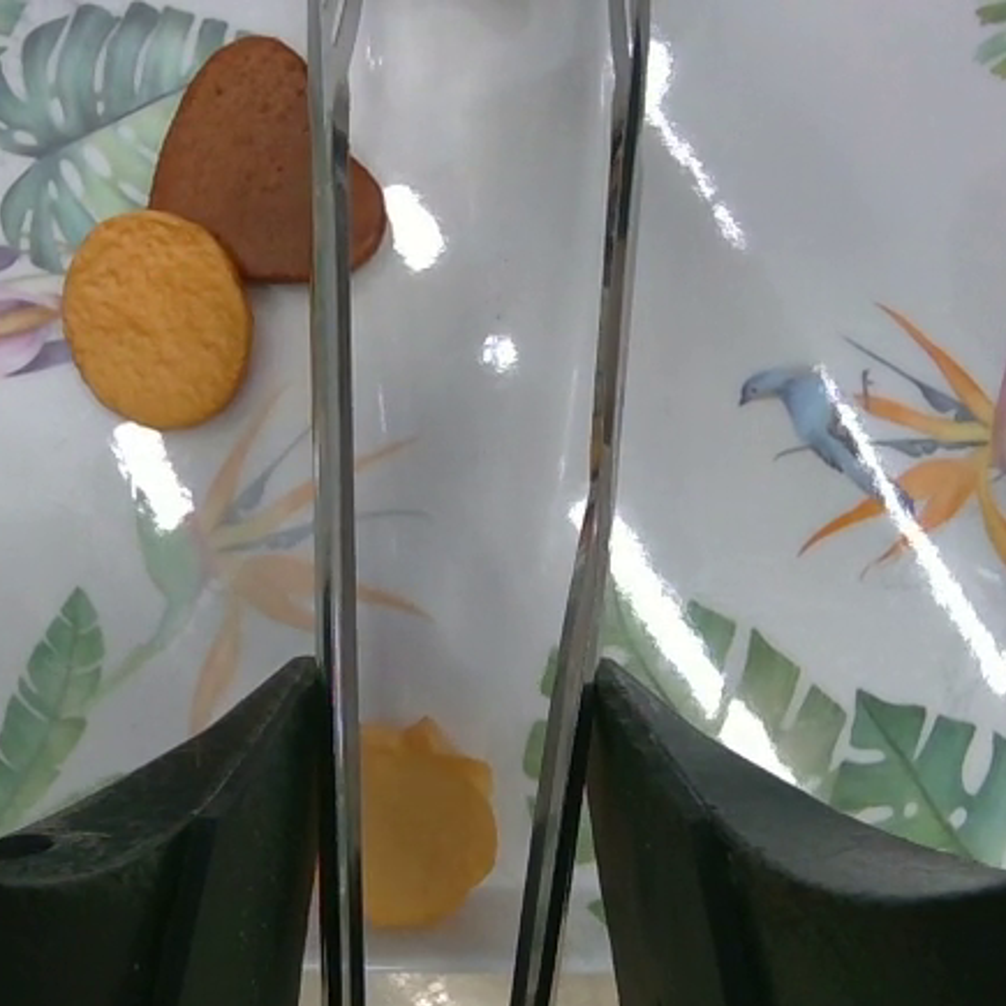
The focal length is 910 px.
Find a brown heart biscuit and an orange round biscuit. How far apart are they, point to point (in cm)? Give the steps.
Brown heart biscuit: at (232, 172), depth ≈ 18.3 cm
Orange round biscuit: at (156, 311), depth ≈ 18.3 cm
Difference in the image plane ≈ 3.2 cm
Depth difference = 18.3 − 18.3 = 0.0 cm
Distance = √(difference in the image plane² + depth difference²) = √(3.2² + 0.0²) = 3.2 cm
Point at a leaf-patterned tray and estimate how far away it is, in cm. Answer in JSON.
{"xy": [900, 544], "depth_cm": 19.3}
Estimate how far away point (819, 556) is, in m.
0.19
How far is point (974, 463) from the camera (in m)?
0.19
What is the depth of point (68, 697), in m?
0.20
